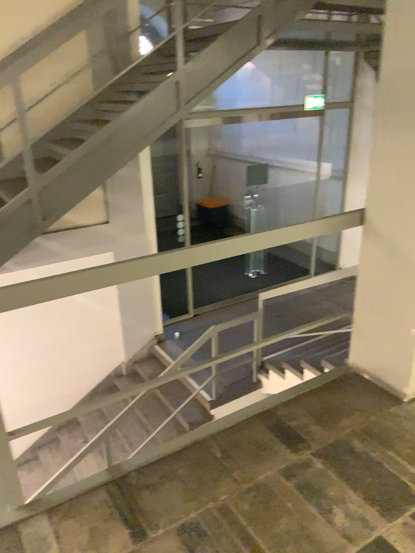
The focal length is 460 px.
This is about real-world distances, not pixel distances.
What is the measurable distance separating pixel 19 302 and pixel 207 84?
301 cm

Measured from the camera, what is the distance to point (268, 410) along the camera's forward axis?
2225 mm

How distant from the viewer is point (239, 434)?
2105 millimetres

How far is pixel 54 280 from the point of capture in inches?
62.9

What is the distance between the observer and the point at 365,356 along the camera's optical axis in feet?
7.96

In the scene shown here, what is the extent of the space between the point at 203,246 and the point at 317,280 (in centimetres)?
248

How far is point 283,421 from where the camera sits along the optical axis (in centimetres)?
216

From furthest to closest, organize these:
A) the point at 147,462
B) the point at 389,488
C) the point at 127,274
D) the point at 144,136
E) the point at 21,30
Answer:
the point at 21,30 > the point at 144,136 > the point at 147,462 > the point at 389,488 > the point at 127,274

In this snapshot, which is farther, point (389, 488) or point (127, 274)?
point (389, 488)

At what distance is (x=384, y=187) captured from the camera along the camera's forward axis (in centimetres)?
213

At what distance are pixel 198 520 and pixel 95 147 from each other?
9.24ft

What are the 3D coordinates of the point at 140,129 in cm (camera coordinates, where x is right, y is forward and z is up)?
(-54, 375, 115)

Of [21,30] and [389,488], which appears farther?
[21,30]

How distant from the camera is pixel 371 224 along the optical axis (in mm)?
2250

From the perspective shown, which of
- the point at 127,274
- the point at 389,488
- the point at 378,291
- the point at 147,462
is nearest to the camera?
the point at 127,274

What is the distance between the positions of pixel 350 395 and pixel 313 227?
894mm

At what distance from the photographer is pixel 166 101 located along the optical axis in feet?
12.5

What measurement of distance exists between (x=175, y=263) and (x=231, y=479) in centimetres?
91

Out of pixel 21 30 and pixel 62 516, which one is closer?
pixel 62 516

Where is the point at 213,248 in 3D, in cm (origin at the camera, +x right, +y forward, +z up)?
(3, 190, 9)

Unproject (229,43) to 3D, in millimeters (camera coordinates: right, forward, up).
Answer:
(199, 4055, 2006)

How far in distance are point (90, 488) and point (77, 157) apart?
2525 millimetres

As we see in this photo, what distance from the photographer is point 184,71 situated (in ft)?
12.6
